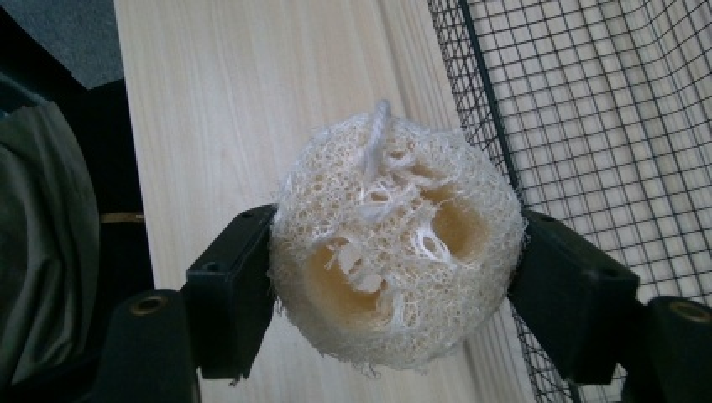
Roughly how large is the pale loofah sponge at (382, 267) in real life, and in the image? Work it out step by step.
Physical span ≈ 5.0 cm
Edges: (345, 360), (436, 133)
Apparent span = √((436 - 345)² + (360 - 133)²) = 245 px
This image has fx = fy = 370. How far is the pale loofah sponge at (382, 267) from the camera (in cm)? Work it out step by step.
Distance from the camera = focal length × physical span / apparent span = 370 × 5.0 / 245 = 7.6 cm
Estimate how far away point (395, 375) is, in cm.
24.5
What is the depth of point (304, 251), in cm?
7.3
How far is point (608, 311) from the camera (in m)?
0.063
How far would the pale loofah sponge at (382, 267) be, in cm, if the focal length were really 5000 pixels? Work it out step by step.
Distance from the camera = focal length × physical span / apparent span = 5000 × 5.0 / 245 = 102.0 cm
